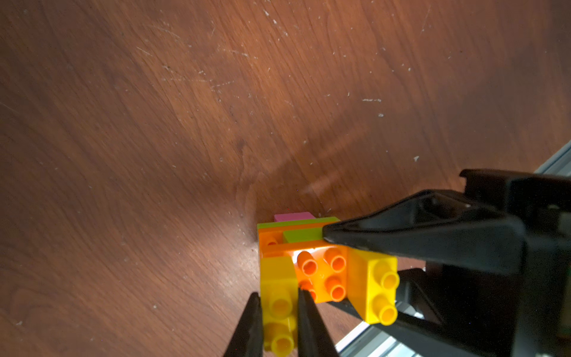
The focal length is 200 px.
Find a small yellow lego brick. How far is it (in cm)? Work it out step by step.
Pixel: (373, 279)
Edges: (347, 285), (396, 288)
Span in the image = sqrt((396 - 347)^2 + (288 - 285)^2) = 49 px
Actual span ≈ 2.5 cm
Depth = focal length * actual span / span in the image = 200 * 2.5 / 49 = 10.2 cm
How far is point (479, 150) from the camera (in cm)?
21.1
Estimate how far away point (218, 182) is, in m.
0.16
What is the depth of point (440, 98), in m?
0.19
